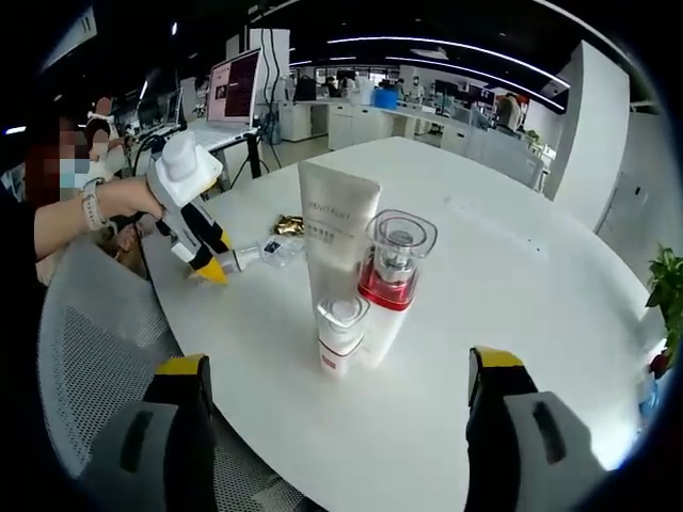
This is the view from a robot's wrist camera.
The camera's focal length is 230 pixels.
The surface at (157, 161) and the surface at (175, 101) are 137.4 cm apart.
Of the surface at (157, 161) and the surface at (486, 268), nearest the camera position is the surface at (157, 161).
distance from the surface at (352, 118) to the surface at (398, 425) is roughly 294.4 cm
